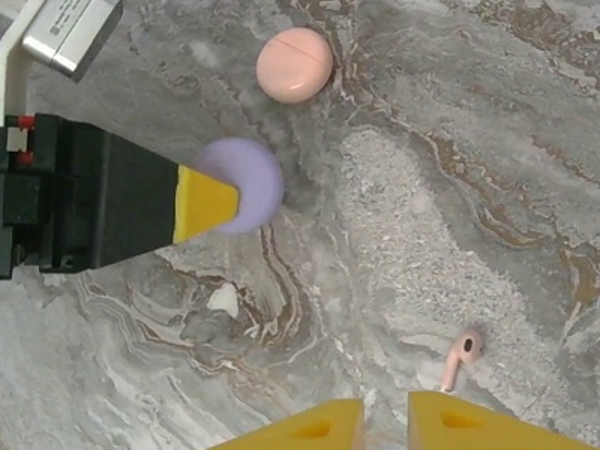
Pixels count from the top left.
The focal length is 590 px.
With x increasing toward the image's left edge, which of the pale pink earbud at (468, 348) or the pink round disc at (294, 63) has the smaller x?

the pale pink earbud

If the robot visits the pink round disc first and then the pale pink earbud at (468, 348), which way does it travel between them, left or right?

right

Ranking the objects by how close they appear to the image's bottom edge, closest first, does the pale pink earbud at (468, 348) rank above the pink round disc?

yes

